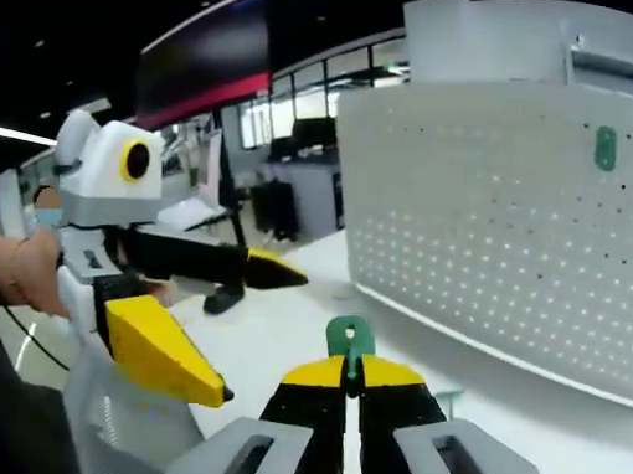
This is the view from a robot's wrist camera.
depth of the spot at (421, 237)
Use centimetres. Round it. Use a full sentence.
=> The z-distance from the camera to the spot at (421, 237) is 36 centimetres.
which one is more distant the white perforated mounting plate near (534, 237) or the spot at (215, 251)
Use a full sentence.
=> Comparing how far the white perforated mounting plate near (534, 237) and the spot at (215, 251) are from the camera, the farther is the white perforated mounting plate near (534, 237).
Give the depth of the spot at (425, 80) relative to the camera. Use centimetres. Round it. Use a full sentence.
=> The z-distance from the camera to the spot at (425, 80) is 220 centimetres.
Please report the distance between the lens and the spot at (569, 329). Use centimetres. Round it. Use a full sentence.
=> Along the camera's viewing axis, the spot at (569, 329) is 20 centimetres out.
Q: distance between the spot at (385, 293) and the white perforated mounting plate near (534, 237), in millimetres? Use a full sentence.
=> The Euclidean distance from the spot at (385, 293) to the white perforated mounting plate near (534, 237) measures 290 millimetres.
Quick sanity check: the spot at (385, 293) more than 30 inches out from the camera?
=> no
